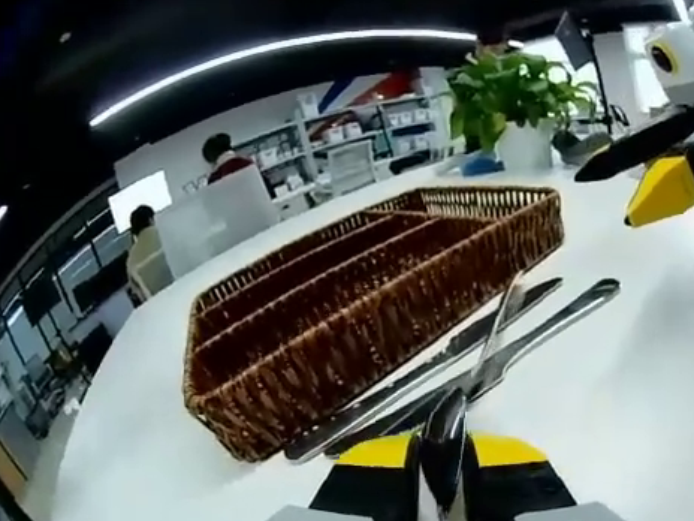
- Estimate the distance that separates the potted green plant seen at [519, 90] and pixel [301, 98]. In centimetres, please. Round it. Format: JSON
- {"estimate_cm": 408}
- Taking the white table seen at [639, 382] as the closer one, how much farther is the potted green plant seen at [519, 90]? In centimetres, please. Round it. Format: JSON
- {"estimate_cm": 44}
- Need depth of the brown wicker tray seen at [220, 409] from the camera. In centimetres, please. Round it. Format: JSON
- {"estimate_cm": 14}
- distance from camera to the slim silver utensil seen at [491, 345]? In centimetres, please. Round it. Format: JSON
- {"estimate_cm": 17}
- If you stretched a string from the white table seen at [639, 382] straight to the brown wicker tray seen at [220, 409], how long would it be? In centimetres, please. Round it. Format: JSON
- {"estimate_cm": 21}
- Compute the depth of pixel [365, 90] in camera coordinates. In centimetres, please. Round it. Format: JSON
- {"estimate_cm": 426}
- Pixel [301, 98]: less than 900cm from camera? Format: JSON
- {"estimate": true}
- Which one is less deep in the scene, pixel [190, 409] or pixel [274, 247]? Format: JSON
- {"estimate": "pixel [190, 409]"}
